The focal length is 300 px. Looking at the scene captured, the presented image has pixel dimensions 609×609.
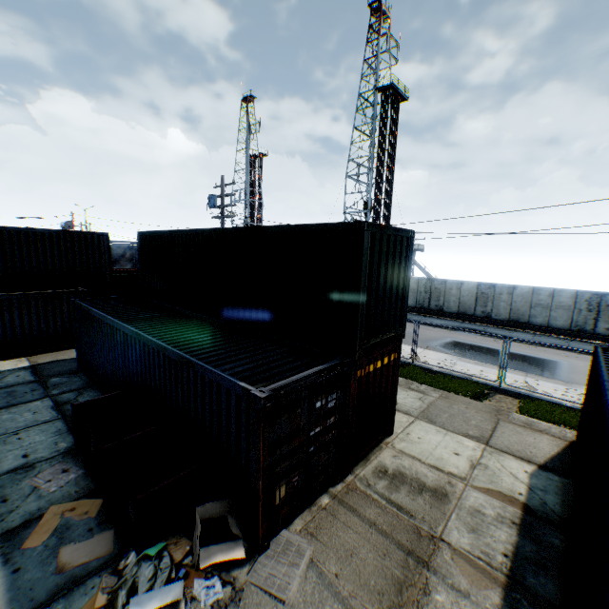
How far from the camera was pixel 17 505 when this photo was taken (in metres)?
6.23

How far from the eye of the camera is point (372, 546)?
5.64 meters

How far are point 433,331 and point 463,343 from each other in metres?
3.12

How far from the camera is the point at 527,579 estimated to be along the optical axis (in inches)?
203

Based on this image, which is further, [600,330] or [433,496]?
[600,330]

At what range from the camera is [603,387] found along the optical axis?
580 cm

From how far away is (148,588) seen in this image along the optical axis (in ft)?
15.8

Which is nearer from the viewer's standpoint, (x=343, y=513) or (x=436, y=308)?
(x=343, y=513)

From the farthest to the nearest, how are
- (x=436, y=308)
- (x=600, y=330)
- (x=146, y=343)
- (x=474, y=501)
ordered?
1. (x=436, y=308)
2. (x=600, y=330)
3. (x=146, y=343)
4. (x=474, y=501)

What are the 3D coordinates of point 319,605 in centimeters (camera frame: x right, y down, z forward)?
(23, 461, 466)

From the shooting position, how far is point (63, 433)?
8656 mm

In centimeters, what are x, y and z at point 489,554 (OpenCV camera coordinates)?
(339, 457, 557)

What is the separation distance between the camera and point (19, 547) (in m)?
5.38

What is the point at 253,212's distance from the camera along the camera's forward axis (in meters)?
67.8

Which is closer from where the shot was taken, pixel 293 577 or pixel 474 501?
pixel 293 577

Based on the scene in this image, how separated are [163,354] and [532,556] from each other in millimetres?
8505

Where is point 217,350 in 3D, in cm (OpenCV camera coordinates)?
(-212, 112, 742)

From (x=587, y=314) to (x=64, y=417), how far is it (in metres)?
29.2

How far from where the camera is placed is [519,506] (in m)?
6.67

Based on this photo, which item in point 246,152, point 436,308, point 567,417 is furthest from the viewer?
point 246,152

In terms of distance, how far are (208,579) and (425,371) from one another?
12.4m

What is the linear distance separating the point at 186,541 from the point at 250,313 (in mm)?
5533

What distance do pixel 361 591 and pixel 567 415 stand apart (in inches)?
403
